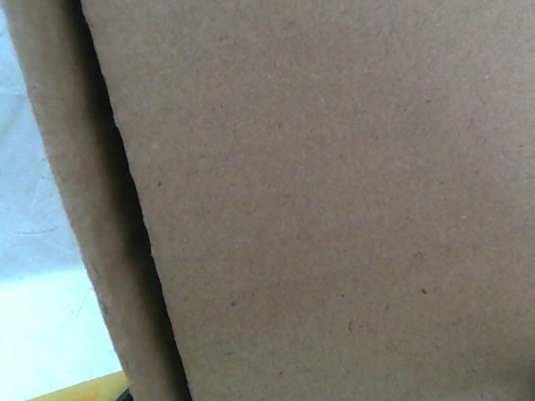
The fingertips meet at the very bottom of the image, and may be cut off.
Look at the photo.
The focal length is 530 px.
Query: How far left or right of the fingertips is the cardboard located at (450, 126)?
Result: 1.4 cm right
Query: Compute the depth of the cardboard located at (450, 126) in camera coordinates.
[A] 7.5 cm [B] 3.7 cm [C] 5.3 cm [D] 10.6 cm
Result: A
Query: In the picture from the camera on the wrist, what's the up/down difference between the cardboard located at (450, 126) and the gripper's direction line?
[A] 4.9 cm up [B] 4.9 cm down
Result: A
